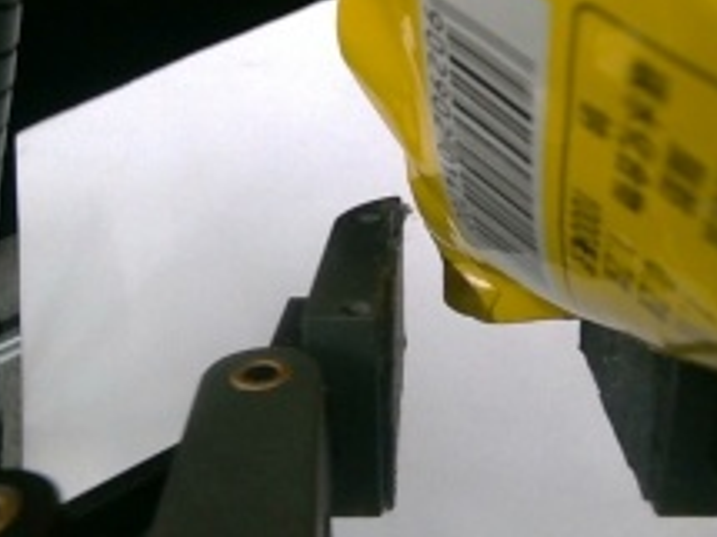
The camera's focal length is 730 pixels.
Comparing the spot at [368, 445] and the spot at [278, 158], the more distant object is the spot at [278, 158].
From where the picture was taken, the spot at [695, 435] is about 7.5 centimetres away.
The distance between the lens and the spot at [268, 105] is 36.0 centimetres.
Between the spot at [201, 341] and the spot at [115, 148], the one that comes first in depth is the spot at [201, 341].
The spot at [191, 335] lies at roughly 28.3 centimetres from the camera.
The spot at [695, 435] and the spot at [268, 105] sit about 31.2 centimetres from each other.
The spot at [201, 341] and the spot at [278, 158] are 9.6 centimetres apart.
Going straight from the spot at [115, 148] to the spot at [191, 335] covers 14.0 centimetres.
